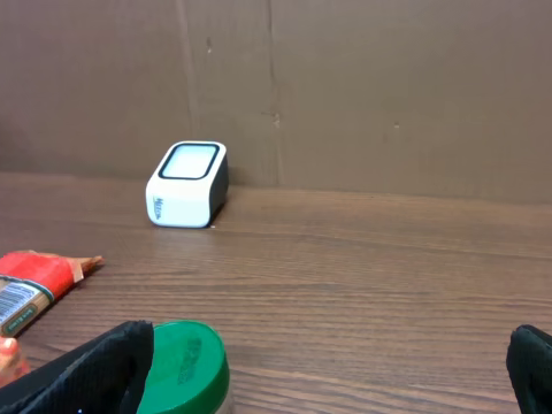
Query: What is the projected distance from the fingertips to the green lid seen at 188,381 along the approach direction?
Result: 7.0 centimeters.
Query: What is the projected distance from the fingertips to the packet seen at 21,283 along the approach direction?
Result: 21.9 centimeters.
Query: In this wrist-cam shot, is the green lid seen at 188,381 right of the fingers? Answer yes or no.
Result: No.
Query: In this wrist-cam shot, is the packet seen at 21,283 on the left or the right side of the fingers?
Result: Left.
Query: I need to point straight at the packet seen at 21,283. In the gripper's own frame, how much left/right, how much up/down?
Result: 30.1 centimeters to the left, 14.5 centimeters down.
